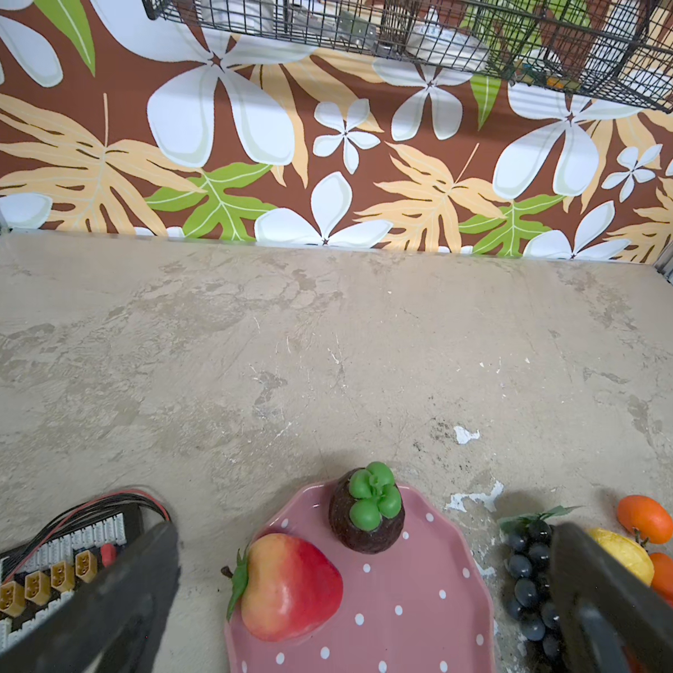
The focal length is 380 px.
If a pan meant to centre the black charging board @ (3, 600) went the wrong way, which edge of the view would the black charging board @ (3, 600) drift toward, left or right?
left
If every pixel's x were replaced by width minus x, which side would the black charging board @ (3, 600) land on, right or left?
right
